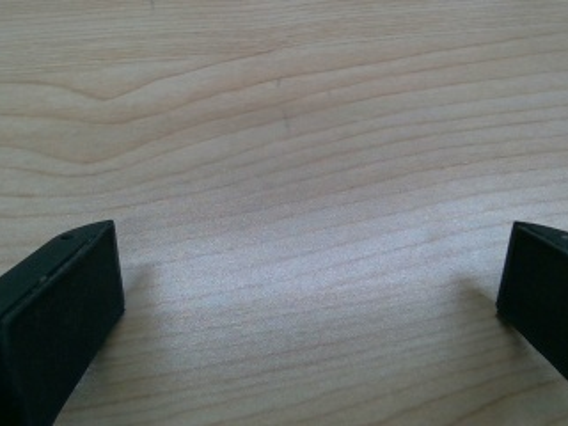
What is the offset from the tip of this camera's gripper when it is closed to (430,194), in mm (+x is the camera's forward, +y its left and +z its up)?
(5, -37, 12)

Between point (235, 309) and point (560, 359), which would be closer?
point (560, 359)

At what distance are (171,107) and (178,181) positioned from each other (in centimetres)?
3.0

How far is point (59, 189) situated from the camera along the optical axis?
11.5 cm

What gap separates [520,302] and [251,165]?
0.08 metres

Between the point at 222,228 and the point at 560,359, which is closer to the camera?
the point at 560,359

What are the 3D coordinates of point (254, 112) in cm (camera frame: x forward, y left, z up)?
(12.9, 1.0, 3.4)

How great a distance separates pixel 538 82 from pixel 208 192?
12.4cm

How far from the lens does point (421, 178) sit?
121 millimetres

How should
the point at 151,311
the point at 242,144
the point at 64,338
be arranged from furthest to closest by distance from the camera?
the point at 242,144 > the point at 151,311 > the point at 64,338

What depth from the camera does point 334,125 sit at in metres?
0.13

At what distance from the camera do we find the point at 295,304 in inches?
4.03

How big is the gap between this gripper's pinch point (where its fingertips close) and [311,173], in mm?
20

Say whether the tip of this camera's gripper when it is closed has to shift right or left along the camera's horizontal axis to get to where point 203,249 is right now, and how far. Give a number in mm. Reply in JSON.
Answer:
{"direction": "left", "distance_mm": 30}

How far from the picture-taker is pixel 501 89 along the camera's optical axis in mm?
138

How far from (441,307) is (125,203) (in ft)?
0.31

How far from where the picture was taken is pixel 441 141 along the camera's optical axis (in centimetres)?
12.7

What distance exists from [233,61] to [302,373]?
0.11m

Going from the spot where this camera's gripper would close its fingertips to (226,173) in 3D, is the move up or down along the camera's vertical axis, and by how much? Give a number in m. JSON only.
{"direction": "up", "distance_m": 0.019}

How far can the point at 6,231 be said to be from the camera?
0.11 meters

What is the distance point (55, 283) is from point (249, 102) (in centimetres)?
8.9

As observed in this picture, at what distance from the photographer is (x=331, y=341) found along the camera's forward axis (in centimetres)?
9.9

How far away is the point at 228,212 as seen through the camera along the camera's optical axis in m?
0.11

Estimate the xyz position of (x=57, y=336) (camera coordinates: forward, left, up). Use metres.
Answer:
(0.063, 0.038, -0.021)

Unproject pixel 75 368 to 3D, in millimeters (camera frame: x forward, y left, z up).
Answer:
(68, 38, -28)

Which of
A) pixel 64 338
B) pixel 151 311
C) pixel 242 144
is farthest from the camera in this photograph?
pixel 242 144
